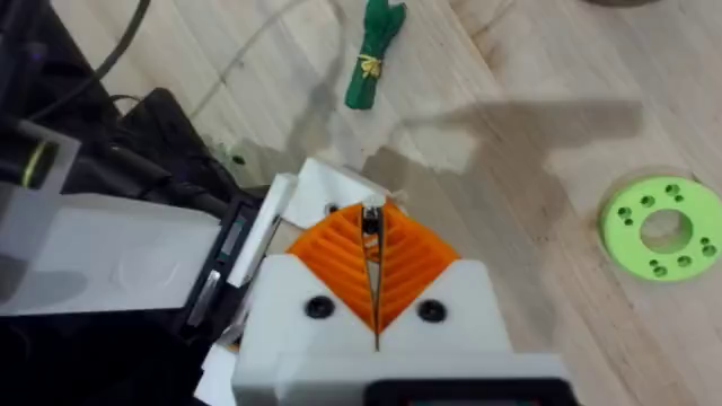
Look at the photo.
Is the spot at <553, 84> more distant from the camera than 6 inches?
Yes
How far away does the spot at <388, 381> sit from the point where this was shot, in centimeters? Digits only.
10.4
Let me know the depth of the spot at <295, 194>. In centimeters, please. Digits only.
24.0
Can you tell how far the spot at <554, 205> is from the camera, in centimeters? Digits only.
37.3
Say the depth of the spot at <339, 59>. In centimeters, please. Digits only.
39.8
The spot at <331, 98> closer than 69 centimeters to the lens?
Yes
